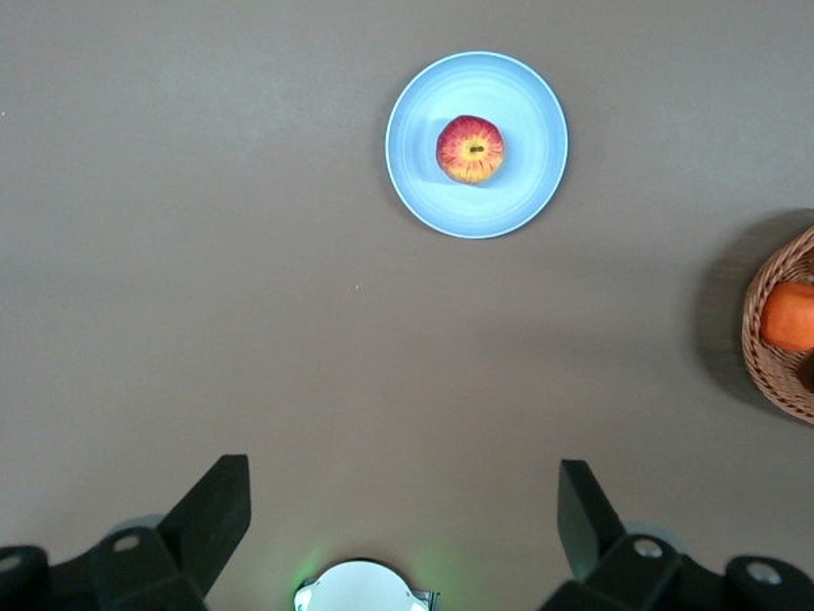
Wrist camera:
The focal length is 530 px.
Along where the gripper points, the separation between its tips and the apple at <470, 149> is 386 mm.
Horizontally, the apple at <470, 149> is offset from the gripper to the right.
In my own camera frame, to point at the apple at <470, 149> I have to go up.
